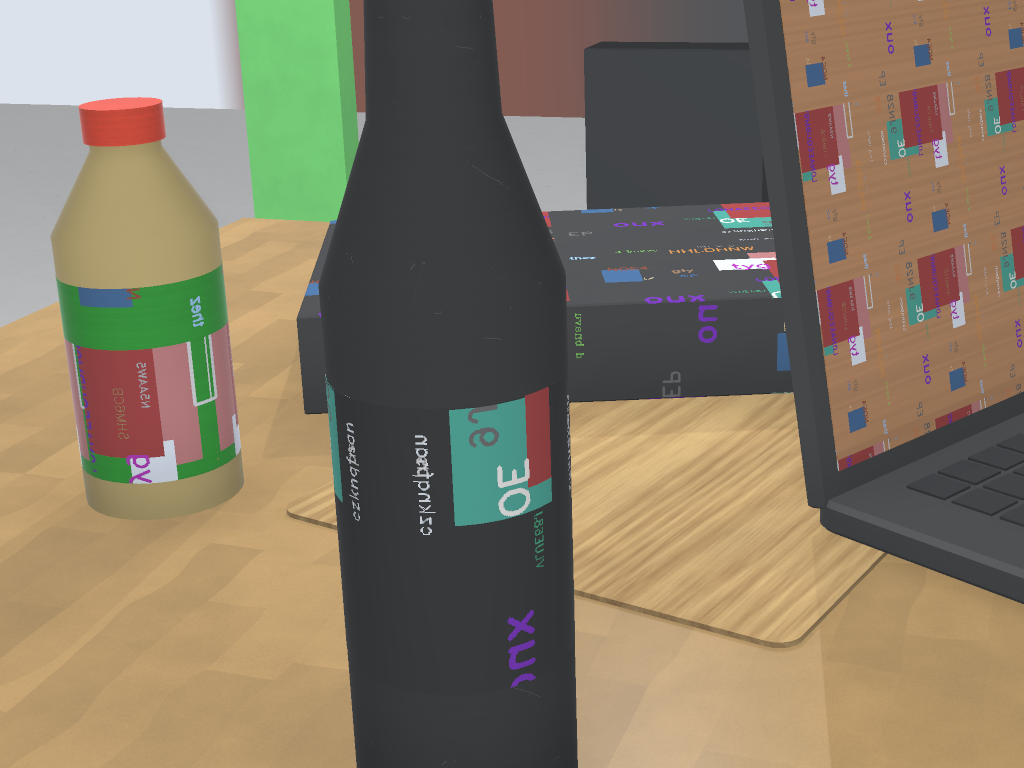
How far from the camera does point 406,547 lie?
1.198 feet

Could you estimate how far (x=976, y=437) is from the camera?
1.952 ft

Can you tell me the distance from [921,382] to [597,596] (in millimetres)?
159

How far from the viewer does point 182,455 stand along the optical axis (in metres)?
0.58

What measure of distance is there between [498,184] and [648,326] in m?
0.33

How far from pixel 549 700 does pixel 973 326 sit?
28.4 cm

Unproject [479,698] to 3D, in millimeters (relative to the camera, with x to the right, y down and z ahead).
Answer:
(-8, 77, 377)

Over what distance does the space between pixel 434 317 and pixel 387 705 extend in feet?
0.34

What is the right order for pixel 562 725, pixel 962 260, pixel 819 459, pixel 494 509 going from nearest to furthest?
pixel 494 509 < pixel 562 725 < pixel 819 459 < pixel 962 260

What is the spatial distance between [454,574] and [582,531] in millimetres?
193

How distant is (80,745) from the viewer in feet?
1.43

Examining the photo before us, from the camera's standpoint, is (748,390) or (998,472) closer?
(998,472)

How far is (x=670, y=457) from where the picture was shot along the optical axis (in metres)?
0.62

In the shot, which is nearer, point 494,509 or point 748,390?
point 494,509

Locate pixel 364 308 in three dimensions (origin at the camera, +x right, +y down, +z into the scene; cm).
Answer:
(-3.4, -1.7, 34.9)

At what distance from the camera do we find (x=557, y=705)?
392 millimetres

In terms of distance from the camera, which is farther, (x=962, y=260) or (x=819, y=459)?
(x=962, y=260)

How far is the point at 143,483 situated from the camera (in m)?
0.58

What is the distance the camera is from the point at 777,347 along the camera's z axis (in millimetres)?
677

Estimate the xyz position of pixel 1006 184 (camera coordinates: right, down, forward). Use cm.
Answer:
(19.4, -7.8, 60.3)

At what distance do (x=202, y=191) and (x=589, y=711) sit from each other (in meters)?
4.10

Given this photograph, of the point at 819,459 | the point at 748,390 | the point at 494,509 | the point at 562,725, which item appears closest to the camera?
the point at 494,509

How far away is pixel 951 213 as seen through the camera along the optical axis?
1.906 feet
